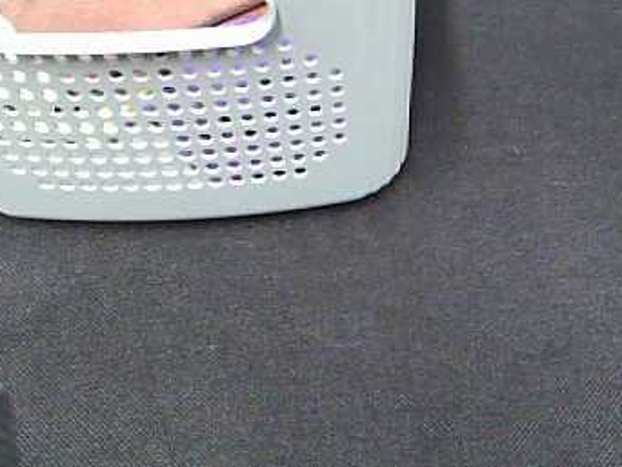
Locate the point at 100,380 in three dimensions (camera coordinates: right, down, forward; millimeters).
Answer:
(-91, 64, 402)

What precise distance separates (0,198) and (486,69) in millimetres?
265

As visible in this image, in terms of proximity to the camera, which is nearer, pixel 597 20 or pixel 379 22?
pixel 379 22

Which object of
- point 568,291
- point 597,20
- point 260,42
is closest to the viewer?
point 260,42

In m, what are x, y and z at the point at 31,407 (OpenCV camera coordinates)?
(-0.119, 0.075, 0.397)

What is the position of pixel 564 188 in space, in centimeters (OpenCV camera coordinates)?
(12.7, -2.3, 44.4)

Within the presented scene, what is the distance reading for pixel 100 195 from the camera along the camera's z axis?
431 mm

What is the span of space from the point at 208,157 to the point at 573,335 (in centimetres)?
18.1

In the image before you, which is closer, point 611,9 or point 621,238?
point 621,238

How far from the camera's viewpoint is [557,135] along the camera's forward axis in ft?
1.529

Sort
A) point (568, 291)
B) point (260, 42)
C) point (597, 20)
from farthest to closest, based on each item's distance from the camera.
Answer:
point (597, 20), point (568, 291), point (260, 42)

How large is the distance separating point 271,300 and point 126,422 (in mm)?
83

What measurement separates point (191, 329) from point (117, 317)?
0.119 feet

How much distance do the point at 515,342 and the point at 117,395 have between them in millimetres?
175

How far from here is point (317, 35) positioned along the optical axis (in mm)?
351

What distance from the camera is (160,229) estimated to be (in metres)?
0.451

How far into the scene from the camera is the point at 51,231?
0.456m

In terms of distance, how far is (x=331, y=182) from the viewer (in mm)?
429

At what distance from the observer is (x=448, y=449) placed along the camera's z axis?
36.6cm

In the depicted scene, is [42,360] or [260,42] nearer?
[260,42]

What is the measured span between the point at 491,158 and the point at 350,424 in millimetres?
164

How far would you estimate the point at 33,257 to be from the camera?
1.467 feet

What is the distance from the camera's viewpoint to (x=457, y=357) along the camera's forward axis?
392mm
